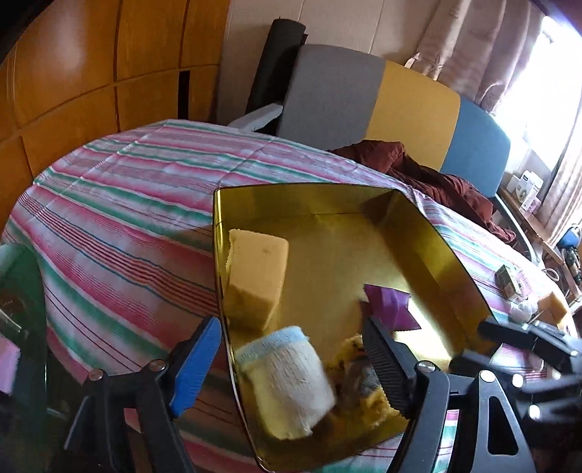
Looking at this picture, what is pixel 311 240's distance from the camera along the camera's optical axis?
28.9cm

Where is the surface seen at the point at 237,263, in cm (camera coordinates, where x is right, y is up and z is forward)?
(-4.2, -2.1, 17.6)

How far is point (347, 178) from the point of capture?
1.437 feet

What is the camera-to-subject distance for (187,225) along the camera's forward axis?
0.277 m

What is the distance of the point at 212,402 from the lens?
5.45 inches

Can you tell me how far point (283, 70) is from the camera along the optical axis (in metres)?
0.881

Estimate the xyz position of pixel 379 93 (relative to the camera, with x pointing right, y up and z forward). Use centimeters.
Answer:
(36.7, 61.0, 78.8)

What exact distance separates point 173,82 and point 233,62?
445mm

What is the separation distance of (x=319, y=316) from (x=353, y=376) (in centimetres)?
9.0

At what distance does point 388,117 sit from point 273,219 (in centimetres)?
83.0

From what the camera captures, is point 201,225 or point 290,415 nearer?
point 290,415

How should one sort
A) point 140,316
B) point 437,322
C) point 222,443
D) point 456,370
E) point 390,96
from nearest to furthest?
point 456,370, point 222,443, point 140,316, point 437,322, point 390,96

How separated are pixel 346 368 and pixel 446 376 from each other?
86 mm

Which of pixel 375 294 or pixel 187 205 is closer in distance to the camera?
pixel 375 294

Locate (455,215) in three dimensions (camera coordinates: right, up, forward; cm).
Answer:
(39.6, 5.9, 45.4)

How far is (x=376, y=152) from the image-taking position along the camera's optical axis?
1.893 ft

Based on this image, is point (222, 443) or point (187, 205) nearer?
point (222, 443)

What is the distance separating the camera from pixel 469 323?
210mm

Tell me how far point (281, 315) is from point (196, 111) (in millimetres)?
1182

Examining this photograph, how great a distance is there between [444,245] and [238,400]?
0.290 meters

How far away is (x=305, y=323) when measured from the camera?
20.5cm

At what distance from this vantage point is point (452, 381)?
5.9 cm

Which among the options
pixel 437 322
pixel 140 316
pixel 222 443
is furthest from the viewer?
pixel 437 322
